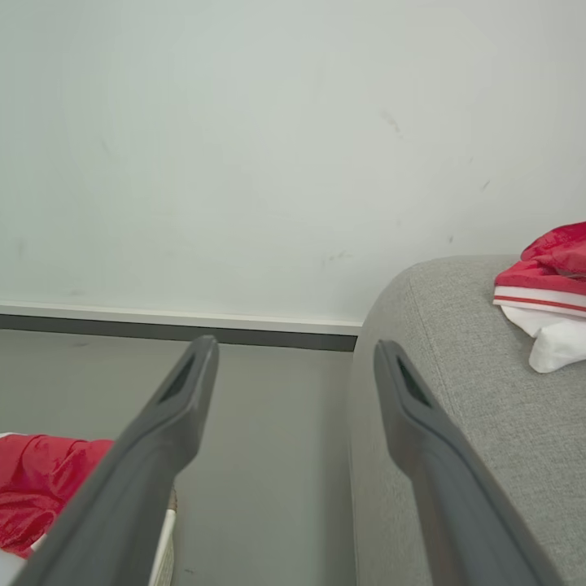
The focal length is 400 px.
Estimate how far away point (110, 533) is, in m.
0.060
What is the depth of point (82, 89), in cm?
55.9
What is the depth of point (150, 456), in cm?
7.4
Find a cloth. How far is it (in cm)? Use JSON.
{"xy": [13, 474], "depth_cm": 43.5}
